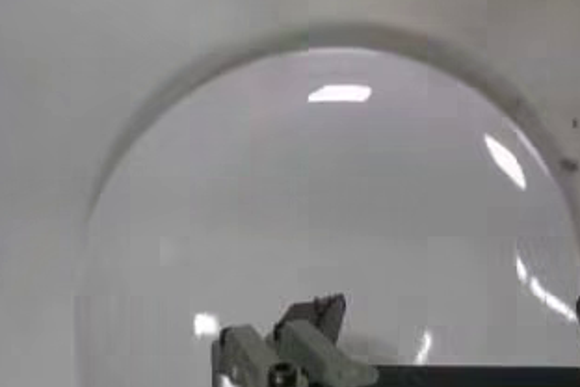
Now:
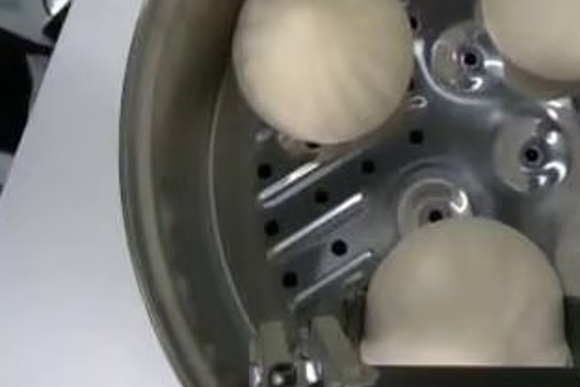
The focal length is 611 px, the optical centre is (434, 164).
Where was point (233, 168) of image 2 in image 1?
out of view
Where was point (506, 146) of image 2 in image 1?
out of view
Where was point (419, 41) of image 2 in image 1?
out of view
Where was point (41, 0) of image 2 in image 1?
out of view
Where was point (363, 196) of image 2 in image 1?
out of view
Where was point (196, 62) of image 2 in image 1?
out of view
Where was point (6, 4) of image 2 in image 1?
out of view
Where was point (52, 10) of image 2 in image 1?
out of view
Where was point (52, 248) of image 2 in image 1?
out of view
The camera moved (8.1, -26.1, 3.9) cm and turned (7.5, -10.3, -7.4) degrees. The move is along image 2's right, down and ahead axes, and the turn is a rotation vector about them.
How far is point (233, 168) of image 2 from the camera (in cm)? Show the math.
Same point in image 1: out of view, so can't triangulate
Depth by eye ≈ 26.1 cm
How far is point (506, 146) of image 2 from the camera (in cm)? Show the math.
Same point in image 1: out of view, so can't triangulate
Depth by eye ≈ 27.1 cm
